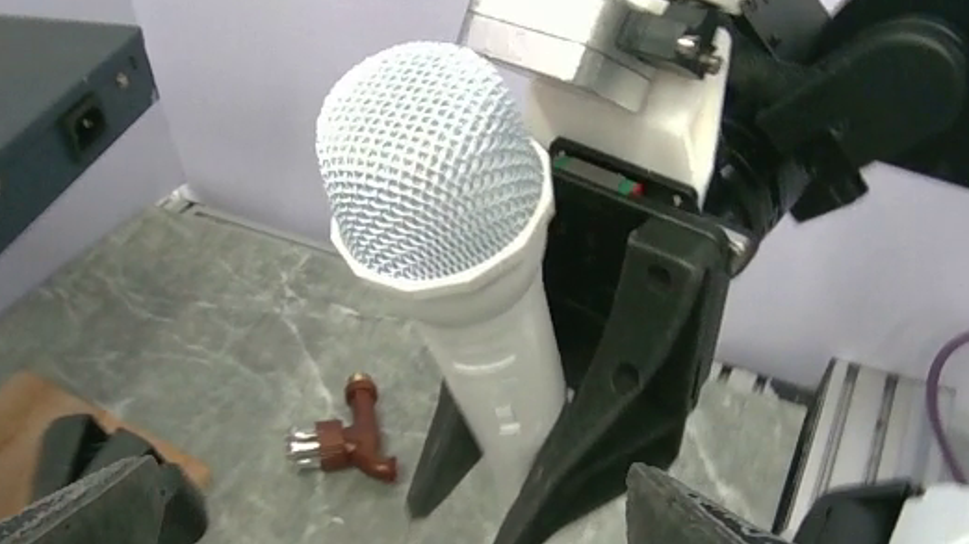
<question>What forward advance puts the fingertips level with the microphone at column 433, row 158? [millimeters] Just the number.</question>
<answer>46</answer>
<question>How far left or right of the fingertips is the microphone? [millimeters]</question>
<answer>right: 8</answer>
